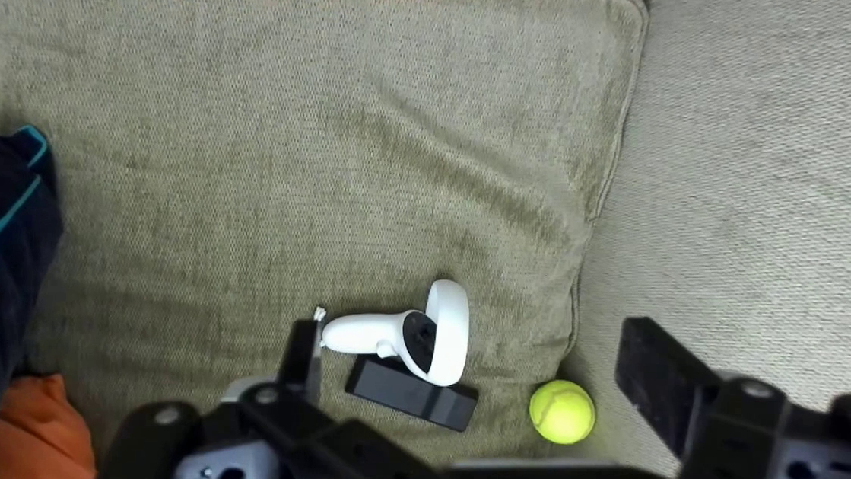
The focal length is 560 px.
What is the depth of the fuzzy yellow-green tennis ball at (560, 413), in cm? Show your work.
Real size ~ 6.1 cm
Endpoints: (540, 434), (583, 391)
Size in pixels = sqrt((583 - 540)**2 + (434 - 391)**2) = 61 px
Distance from the camera = focal length * real size / size in pixels = 560 * 6.1 / 61 = 56.0 cm
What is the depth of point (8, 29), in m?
0.44
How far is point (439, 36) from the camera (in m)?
0.47
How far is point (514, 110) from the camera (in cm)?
49.8
